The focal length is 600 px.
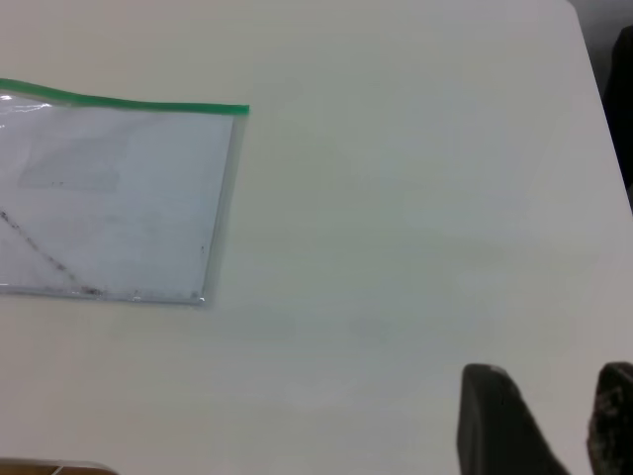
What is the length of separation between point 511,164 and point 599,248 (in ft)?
0.368

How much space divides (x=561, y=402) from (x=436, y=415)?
9.6 centimetres

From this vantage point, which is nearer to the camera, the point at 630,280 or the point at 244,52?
the point at 630,280

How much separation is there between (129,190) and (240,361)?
0.669 feet

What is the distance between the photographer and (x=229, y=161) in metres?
0.588

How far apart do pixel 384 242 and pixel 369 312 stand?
69mm

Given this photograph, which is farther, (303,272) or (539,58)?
(539,58)

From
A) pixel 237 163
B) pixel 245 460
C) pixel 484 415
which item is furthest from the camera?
pixel 237 163

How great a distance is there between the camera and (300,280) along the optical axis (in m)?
0.520

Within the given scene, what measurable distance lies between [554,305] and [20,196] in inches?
19.23

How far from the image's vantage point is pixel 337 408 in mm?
465

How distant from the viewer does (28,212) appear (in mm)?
558

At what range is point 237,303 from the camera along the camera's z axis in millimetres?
510

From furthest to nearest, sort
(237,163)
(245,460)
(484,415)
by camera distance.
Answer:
1. (237,163)
2. (245,460)
3. (484,415)

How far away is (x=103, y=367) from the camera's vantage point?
0.482 m

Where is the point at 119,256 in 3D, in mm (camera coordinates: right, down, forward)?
(-169, 13, 533)

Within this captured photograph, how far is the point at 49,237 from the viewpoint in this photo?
54.3 cm

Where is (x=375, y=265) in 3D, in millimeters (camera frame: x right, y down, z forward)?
(56, 20, 527)

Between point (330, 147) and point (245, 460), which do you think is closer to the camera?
point (245, 460)

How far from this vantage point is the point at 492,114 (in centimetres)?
61.8

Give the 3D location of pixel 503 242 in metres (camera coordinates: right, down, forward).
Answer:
(0.172, 0.000, 0.539)

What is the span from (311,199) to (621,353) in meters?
0.291

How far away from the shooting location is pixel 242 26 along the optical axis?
688 mm
